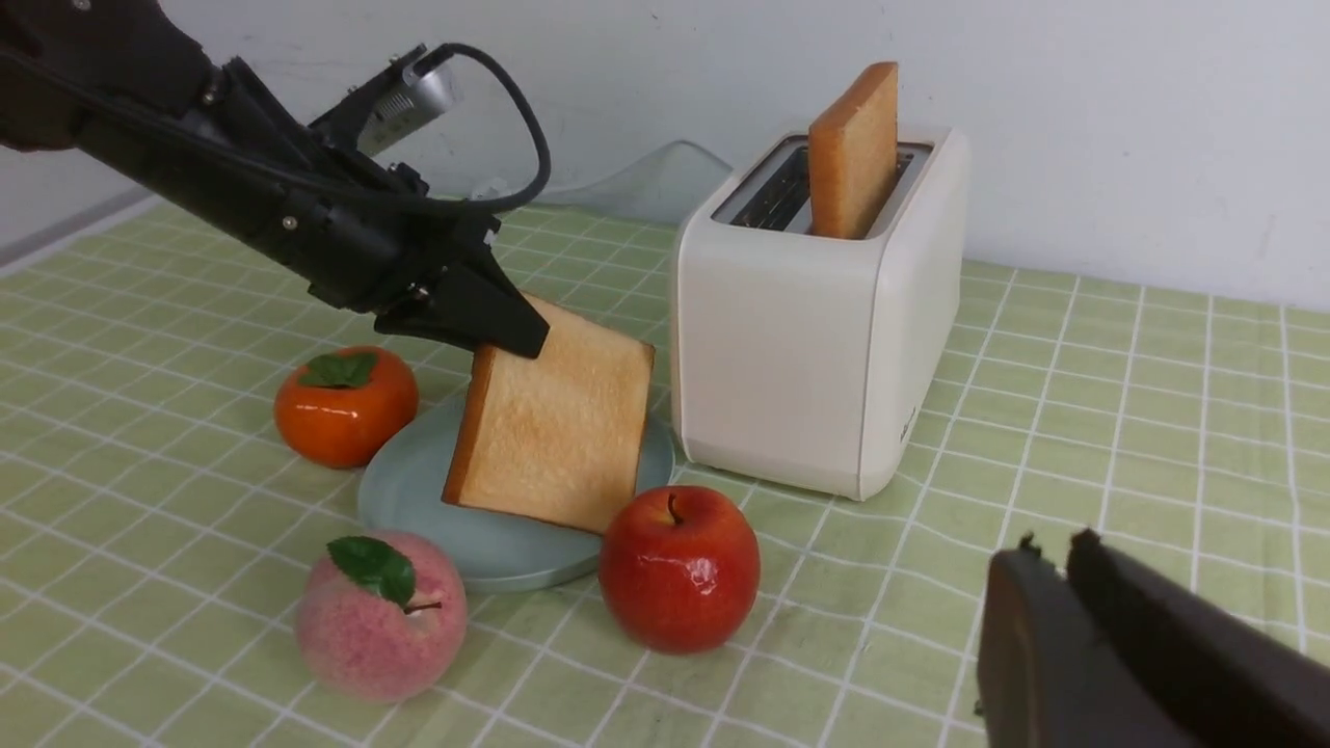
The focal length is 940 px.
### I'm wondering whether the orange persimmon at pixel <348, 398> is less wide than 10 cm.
yep

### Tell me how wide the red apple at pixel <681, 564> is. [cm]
~7.6 cm

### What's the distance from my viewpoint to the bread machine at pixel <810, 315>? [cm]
~46.1 cm

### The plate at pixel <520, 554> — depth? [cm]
~51.9 cm

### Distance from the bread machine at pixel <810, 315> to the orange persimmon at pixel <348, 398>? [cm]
~29.3 cm

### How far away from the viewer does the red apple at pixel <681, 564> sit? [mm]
~425 mm

